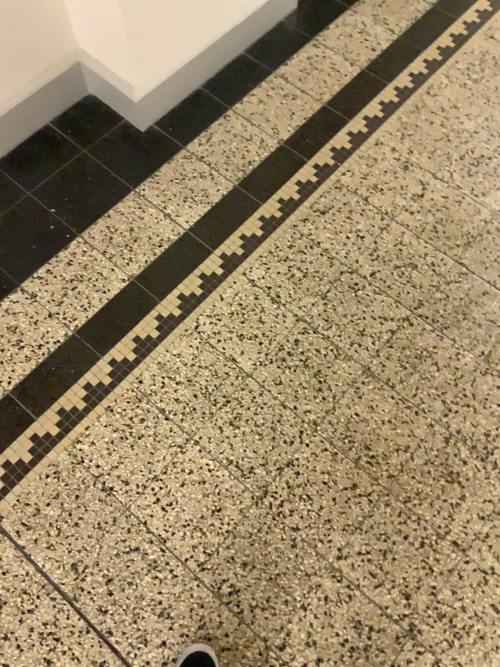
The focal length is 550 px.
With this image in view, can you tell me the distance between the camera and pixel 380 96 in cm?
171

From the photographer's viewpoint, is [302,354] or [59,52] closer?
[302,354]

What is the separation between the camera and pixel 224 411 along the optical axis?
50.9 inches

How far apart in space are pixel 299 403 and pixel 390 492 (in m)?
0.28

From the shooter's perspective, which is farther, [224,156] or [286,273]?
[224,156]

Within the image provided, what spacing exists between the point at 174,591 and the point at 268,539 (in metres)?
0.22

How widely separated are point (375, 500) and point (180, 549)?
0.44 m

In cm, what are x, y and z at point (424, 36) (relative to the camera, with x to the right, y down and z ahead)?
(59, -97, 184)

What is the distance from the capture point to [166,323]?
138 cm

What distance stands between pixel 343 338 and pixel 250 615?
65 cm

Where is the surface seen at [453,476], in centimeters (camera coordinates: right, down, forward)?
(46, 34, 124)

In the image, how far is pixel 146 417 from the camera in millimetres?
1284

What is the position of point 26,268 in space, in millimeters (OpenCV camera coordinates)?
(-581, -153, 1436)

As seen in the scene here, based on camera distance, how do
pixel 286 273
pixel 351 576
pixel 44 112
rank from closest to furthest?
pixel 351 576 → pixel 286 273 → pixel 44 112

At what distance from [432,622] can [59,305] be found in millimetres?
1110

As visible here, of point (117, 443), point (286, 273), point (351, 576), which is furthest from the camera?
point (286, 273)

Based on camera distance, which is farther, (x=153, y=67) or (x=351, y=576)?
(x=153, y=67)

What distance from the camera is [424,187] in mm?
1572

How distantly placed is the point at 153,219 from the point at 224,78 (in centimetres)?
57

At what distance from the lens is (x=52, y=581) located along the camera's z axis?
1.14 metres

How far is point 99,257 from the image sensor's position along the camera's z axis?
1456 mm

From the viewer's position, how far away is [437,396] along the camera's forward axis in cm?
131

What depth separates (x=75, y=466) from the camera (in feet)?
4.05
